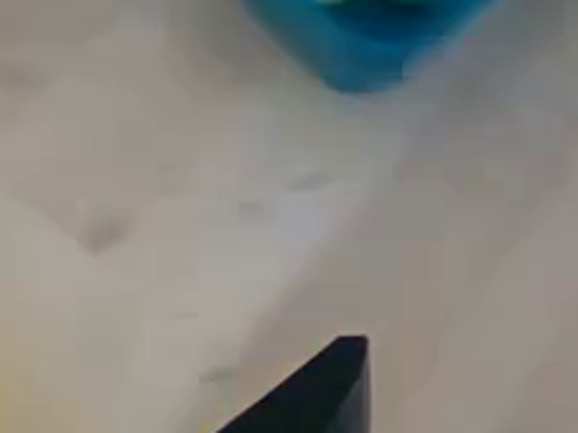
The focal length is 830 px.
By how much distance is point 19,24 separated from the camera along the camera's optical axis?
0.851ft

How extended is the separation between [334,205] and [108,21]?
0.290 ft

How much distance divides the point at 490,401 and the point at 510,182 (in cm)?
6.9

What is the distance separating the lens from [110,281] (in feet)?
0.81

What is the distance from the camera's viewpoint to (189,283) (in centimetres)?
24.9

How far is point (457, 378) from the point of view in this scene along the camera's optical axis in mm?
246

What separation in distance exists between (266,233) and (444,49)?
82mm

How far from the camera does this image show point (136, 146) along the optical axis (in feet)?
0.83

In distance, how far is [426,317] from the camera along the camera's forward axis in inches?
9.79

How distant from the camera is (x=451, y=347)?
0.25 meters

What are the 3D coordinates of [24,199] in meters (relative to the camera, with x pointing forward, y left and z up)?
(0.251, 0.075, 0.005)

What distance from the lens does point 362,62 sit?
227 mm

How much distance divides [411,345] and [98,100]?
0.390ft

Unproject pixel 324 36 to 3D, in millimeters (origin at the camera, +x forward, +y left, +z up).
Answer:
(230, -10, 50)

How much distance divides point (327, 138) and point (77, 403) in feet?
0.35

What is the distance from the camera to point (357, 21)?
258mm

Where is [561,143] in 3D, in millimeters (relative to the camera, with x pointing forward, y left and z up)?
(258, -88, 24)

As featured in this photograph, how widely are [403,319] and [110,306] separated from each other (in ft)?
0.28

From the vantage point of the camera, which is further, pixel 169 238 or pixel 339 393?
pixel 169 238

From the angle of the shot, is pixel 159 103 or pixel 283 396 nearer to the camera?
pixel 283 396

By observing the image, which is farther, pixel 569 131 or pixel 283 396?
pixel 569 131
